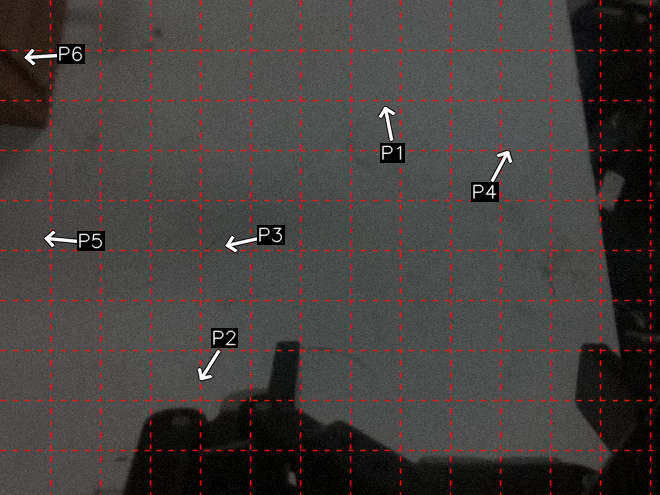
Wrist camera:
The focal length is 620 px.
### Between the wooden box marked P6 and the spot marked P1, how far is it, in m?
0.209

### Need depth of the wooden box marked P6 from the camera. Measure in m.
0.344

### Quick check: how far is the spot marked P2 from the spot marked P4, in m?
0.235

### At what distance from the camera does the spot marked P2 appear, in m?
0.364

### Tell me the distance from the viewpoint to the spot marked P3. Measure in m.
0.377

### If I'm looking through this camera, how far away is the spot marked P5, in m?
0.373

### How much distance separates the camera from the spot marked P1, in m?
0.398

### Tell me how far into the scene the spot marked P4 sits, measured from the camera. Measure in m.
0.398

